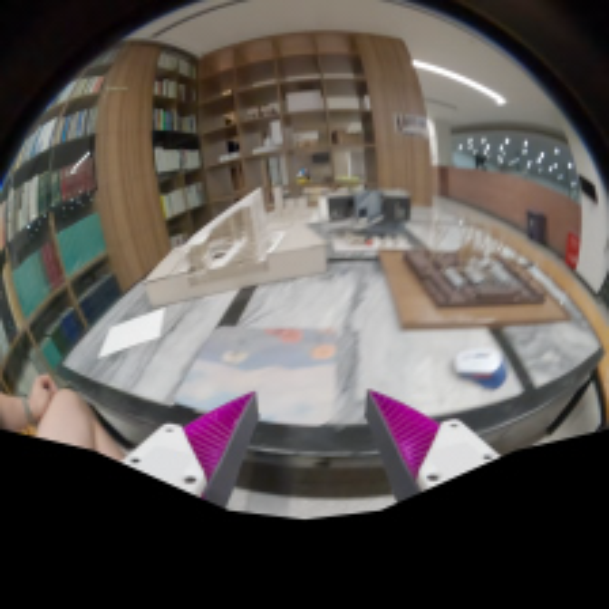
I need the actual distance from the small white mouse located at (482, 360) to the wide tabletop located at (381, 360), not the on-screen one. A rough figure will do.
176 mm
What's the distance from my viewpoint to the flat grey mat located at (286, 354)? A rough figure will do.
409 mm
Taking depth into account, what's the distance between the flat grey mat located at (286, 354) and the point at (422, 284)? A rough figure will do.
379 mm
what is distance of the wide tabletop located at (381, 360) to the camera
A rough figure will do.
373 mm
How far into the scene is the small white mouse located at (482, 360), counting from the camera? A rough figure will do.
293 mm
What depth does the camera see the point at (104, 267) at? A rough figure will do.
1348 mm
